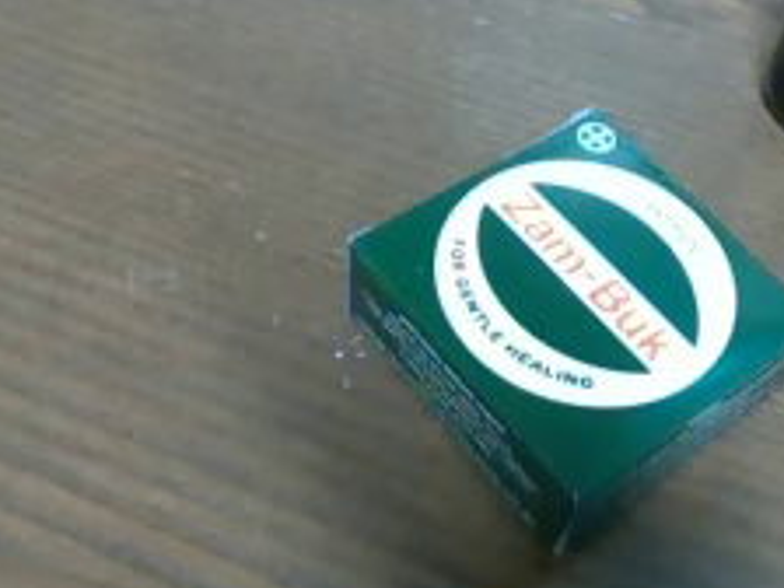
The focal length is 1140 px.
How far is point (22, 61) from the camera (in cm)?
25.4
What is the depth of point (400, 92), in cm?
26.3
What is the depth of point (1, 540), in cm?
19.8
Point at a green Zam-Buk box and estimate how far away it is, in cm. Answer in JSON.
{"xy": [589, 330], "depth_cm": 20.4}
